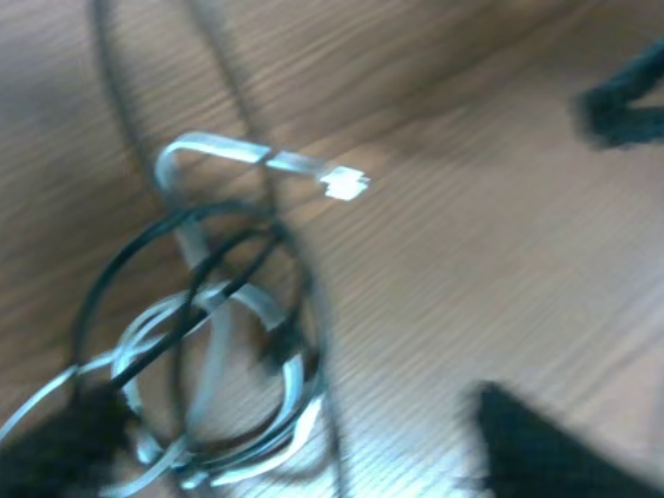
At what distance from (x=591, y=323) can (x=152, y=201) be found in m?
0.253

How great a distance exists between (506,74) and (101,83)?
24.9 cm

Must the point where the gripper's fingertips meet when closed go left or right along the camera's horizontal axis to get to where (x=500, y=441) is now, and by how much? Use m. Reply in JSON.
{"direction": "right", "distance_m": 0.039}

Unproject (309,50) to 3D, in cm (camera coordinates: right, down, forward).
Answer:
(-1.4, -12.0, 27.2)

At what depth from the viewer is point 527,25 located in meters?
0.314

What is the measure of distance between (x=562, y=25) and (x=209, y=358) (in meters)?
0.321

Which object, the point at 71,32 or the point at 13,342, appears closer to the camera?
the point at 13,342

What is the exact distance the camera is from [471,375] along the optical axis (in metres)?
0.242

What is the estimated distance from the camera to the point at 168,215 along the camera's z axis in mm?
228

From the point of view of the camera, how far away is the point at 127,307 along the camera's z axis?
21.2cm

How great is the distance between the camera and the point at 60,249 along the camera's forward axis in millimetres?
211

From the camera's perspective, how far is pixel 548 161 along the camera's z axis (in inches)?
11.36

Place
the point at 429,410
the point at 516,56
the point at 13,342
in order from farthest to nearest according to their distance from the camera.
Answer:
the point at 516,56
the point at 429,410
the point at 13,342

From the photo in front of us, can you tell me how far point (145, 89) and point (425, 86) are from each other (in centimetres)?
16.7

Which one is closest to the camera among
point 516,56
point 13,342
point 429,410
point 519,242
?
point 13,342

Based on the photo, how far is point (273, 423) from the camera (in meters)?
0.213

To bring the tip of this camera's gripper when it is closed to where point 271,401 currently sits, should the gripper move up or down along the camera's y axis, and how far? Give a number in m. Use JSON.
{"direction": "down", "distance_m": 0.040}

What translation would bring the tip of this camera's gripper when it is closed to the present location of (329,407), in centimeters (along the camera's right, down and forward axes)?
(0.6, 4.4, 12.7)

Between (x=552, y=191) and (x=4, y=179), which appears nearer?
(x=4, y=179)

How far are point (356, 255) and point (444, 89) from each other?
0.125m

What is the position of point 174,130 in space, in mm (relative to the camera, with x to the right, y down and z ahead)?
(-86, -65, 240)

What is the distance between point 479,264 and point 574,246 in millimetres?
65

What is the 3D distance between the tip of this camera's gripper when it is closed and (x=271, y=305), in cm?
13.5

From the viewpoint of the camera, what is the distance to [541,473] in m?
0.073

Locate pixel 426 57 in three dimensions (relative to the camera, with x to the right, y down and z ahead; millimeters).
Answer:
(60, -122, 289)

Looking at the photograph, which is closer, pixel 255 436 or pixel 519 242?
pixel 255 436

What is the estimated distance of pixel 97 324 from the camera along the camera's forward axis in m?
0.207
